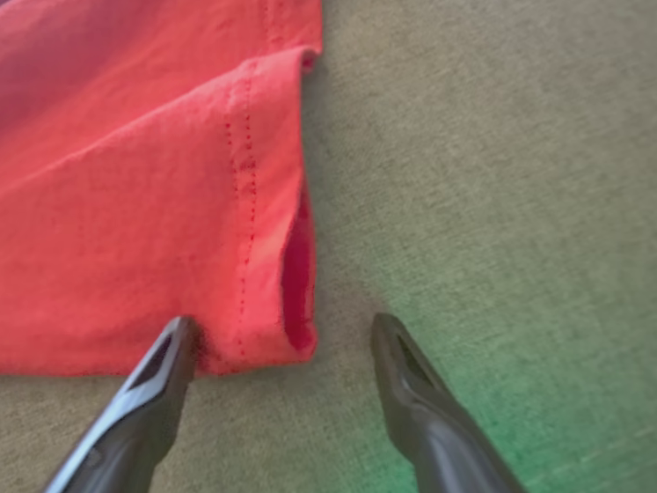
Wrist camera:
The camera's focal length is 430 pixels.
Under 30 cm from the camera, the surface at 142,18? Yes
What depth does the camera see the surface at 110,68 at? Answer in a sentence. I'd say 15.6 cm.
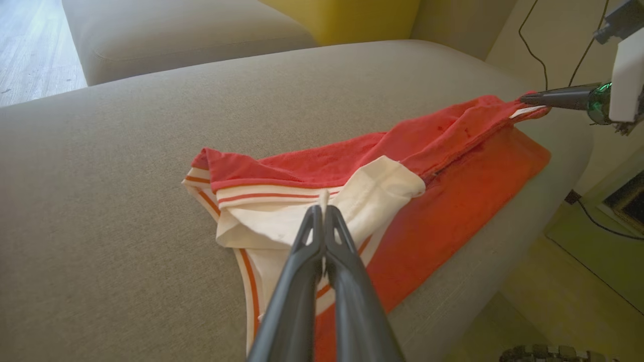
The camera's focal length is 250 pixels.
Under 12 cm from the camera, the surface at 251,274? No
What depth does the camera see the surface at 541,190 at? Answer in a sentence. I'd say 31.7 cm.
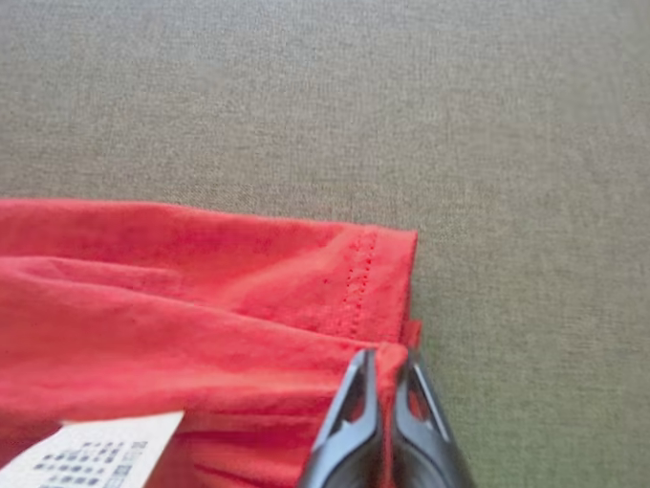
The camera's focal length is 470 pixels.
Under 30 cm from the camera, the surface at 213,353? Yes
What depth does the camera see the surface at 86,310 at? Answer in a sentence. I'd say 13.9 cm.
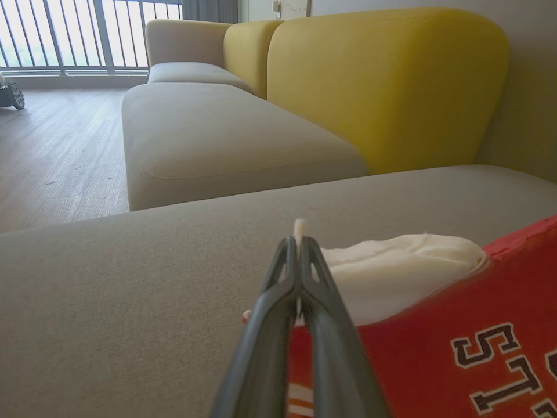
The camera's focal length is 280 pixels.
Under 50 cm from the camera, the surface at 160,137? No
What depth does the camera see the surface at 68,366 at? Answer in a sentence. I'd say 18.8 cm.
